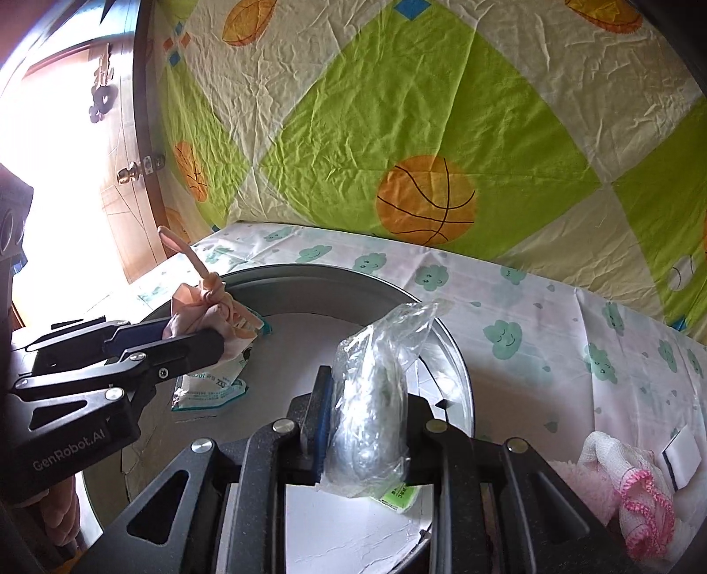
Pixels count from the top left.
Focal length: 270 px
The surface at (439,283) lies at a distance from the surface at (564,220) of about 204 mm.
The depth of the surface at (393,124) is 297 mm.
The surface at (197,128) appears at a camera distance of 426 mm.
